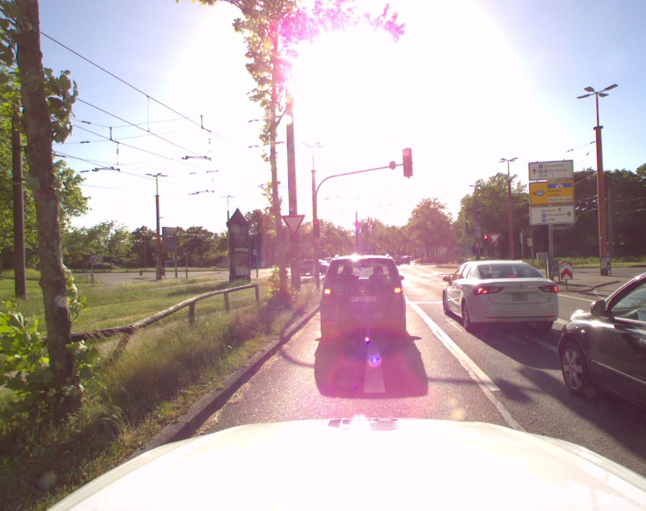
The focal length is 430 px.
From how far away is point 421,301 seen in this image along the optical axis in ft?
48.8

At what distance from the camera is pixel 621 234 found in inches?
2345

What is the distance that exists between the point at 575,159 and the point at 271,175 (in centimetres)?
1692

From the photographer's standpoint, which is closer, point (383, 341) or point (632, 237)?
point (383, 341)

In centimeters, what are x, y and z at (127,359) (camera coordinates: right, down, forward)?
(-222, 118, 510)

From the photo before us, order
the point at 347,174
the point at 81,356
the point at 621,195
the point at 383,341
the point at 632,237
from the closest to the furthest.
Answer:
the point at 81,356 < the point at 383,341 < the point at 347,174 < the point at 621,195 < the point at 632,237

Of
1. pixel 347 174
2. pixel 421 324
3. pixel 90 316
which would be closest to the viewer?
pixel 421 324

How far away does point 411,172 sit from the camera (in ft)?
54.7

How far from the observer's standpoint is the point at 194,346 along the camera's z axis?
681cm

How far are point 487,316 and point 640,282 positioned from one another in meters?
3.79

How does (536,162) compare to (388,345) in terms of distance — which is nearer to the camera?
(388,345)

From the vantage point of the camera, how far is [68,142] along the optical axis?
13.6 feet

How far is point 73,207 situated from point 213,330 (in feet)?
93.1

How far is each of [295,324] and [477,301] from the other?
3.90 metres

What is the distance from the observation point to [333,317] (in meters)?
8.12

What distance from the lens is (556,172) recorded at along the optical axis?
21.1 m

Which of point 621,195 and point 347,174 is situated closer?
point 347,174

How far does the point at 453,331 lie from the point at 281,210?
6472mm

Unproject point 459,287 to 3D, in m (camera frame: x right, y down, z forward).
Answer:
(3.11, 0.71, 9.40)

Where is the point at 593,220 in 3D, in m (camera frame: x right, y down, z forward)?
(40.06, -5.05, 59.86)

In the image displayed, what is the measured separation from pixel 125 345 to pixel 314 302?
8114 mm

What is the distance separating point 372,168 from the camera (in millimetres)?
17467

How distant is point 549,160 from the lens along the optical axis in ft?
70.4
